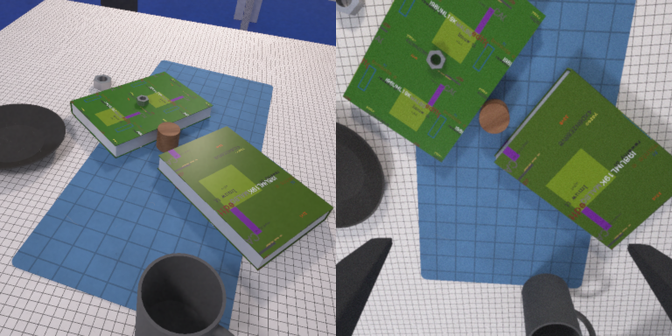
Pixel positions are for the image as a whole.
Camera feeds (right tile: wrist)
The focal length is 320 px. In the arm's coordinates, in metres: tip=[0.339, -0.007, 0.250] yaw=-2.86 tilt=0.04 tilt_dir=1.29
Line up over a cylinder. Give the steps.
Cylinder: pixel (494, 116)
Where the gripper would land: (501, 113)
Offset right in the picture ≈ -0.008 m
Offset up in the picture ≈ -0.004 m
Picture right, in the arm's axes = (cos(yaw), sin(yaw)) = (cos(-2.86), sin(-2.86)) = (-0.961, -0.278)
Picture up, in the arm's axes = (-sin(yaw), cos(yaw)) = (0.278, -0.961)
Move = offset right × picture right + offset up × picture up = -0.008 × (-0.961, -0.278) + (-0.004) × (0.278, -0.961) = (0.007, 0.006) m
New position = tip + move = (0.339, -0.007) + (0.007, 0.006) = (0.346, -0.001) m
Distance to move = √(0.007² + 0.006²) = 0.009 m
Already lined up (within 0.02 m)? 0.009 < 0.02, so yes
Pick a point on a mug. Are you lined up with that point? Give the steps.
Mug: pixel (550, 308)
Where the gripper would land: (501, 113)
Offset right in the picture ≈ 0.078 m
Offset up in the picture ≈ -0.261 m
Picture right, in the arm's axes = (cos(yaw), sin(yaw)) = (cos(-2.86), sin(-2.86)) = (-0.961, -0.278)
Picture up, in the arm's axes = (-sin(yaw), cos(yaw)) = (0.278, -0.961)
Move = offset right × picture right + offset up × picture up = 0.078 × (-0.961, -0.278) + (-0.261) × (0.278, -0.961) = (-0.148, 0.229) m
New position = tip + move = (0.339, -0.007) + (-0.148, 0.229) = (0.191, 0.222) m
Distance to move = √((-0.148)² + 0.229²) = 0.273 m
Lined up (within 0.02 m)? 0.273 ≥ 0.02, so no
